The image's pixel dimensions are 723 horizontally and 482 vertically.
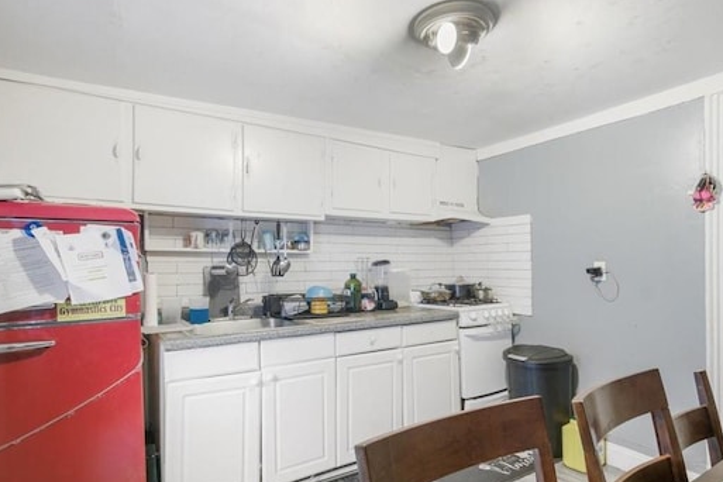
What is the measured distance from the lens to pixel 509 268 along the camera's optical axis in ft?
10.8

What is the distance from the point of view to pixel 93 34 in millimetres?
1793

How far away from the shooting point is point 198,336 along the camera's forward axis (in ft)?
6.76

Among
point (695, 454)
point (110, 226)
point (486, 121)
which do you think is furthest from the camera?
point (486, 121)

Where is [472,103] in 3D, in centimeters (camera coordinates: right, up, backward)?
(67, 83, -257)

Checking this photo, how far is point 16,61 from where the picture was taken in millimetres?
1993

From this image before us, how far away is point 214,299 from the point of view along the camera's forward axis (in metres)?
2.69

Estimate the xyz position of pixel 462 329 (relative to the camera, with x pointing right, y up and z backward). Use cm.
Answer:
(72, -62, -292)

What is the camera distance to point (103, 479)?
1.76 metres

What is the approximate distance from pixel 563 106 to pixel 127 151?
2550mm

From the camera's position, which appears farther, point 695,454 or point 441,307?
point 441,307

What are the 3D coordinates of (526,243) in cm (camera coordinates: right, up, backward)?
(126, -2, -318)

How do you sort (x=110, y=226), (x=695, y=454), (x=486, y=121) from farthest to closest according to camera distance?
(x=486, y=121)
(x=695, y=454)
(x=110, y=226)

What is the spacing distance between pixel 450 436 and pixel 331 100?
2.14 metres

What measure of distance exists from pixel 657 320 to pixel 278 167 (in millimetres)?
2467

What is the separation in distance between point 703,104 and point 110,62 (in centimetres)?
304

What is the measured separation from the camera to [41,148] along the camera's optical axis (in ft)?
6.89

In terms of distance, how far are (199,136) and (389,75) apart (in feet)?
3.80

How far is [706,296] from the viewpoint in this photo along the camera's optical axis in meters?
2.22

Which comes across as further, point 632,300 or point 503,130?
point 503,130

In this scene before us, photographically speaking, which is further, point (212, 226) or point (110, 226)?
point (212, 226)

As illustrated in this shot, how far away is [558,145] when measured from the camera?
2.98m

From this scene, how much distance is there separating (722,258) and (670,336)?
50 cm
